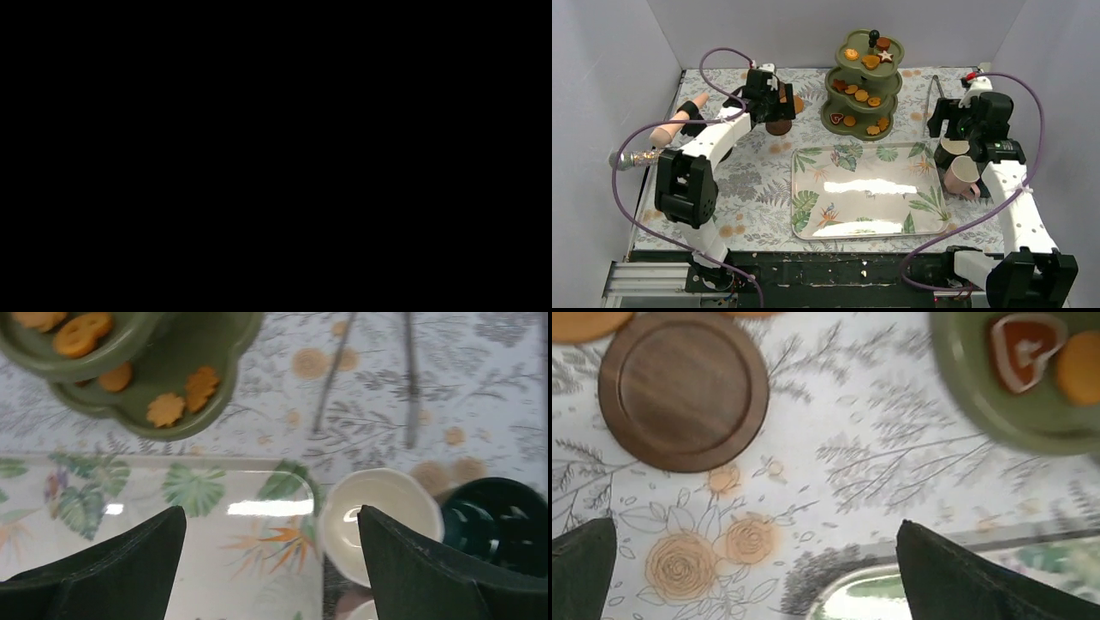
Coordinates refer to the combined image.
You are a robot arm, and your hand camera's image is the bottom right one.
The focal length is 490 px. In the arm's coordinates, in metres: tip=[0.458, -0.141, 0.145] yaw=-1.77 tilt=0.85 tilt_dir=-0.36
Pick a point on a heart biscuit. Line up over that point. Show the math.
Heart biscuit: at (1025, 349)
Where the gripper would land: (718, 497)
Offset right in the image ≈ 0.176 m
Offset up in the image ≈ 0.085 m
Image right, in the arm's axes = (cos(yaw), sin(yaw)) = (cos(-1.77), sin(-1.77)) = (-0.198, -0.980)
Image up, in the arm's axes = (-sin(yaw), cos(yaw)) = (0.980, -0.198)
Move = offset right · image right + offset up · image up = 0.176 · (-0.198, -0.980) + 0.085 · (0.980, -0.198) = (0.048, -0.189) m
New position = tip + move = (0.458, -0.141) + (0.048, -0.189) = (0.506, -0.330) m
Distance to move = √(0.048² + (-0.189)²) = 0.195 m
Already lined up (within 0.02 m)? 0.195 ≥ 0.02, so no
